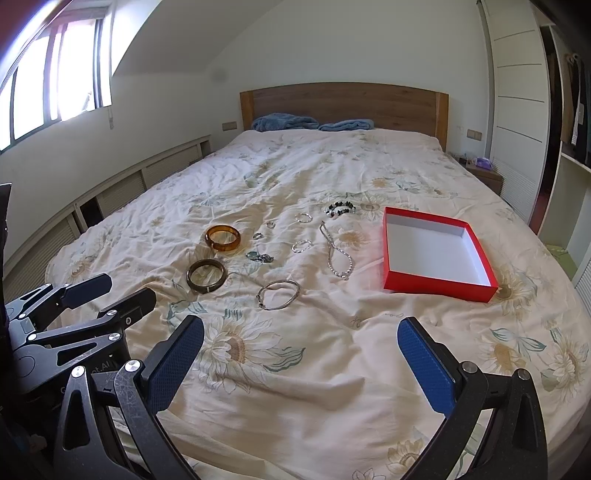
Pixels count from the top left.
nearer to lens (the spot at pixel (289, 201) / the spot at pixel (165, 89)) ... The spot at pixel (289, 201)
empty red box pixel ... (436, 253)
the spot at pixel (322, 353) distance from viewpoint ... 256 millimeters
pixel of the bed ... (332, 388)
